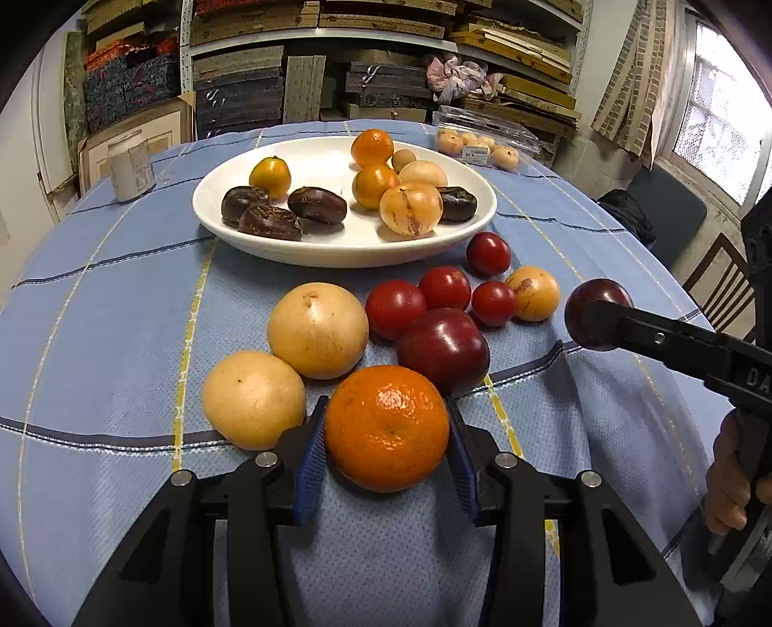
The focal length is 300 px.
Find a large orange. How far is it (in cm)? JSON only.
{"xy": [386, 427], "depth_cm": 8.8}
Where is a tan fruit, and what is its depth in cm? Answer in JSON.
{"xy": [533, 293], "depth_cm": 16.4}
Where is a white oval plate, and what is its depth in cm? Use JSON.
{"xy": [273, 252], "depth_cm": 15.3}
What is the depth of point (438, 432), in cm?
9.5
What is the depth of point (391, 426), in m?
0.09
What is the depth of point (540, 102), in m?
0.99
